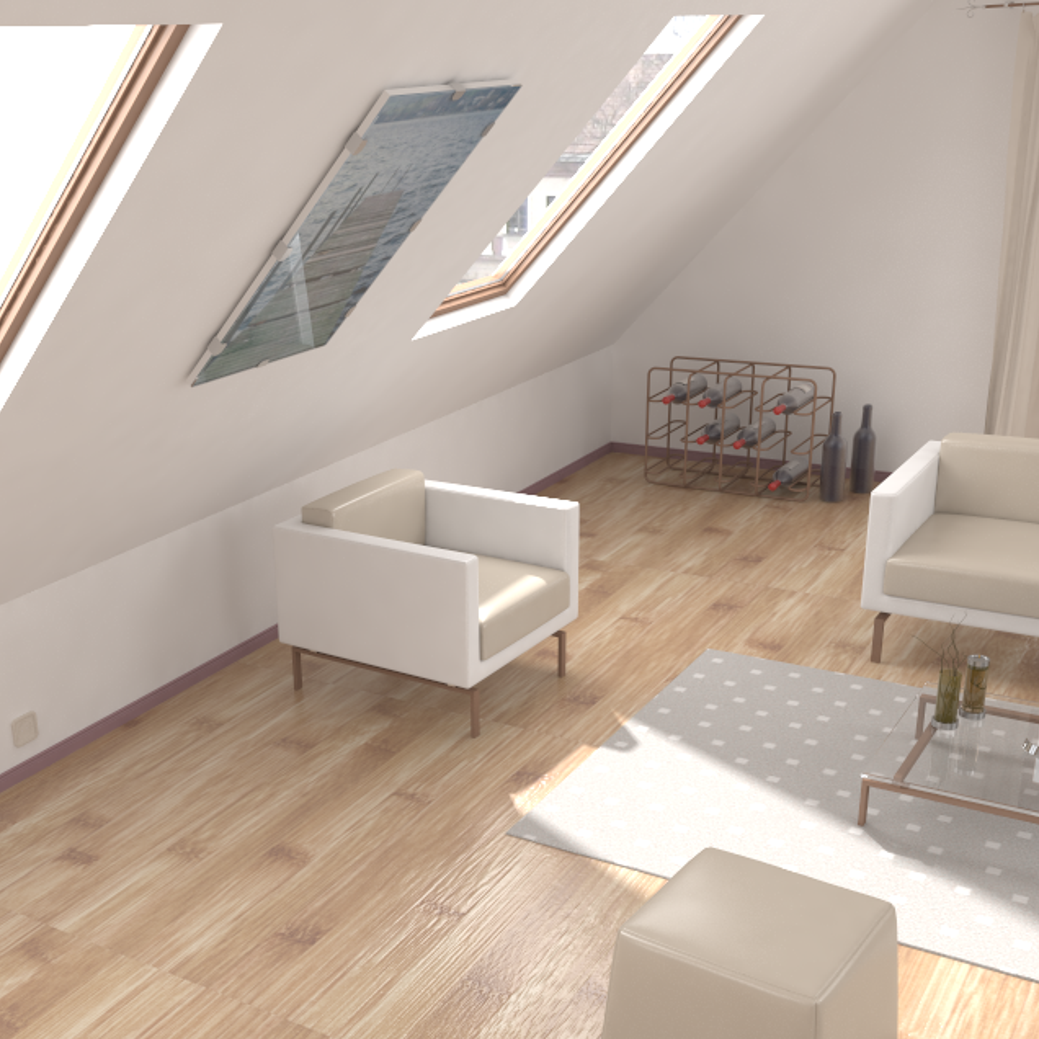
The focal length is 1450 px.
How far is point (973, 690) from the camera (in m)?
4.310
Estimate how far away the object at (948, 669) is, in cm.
426.4
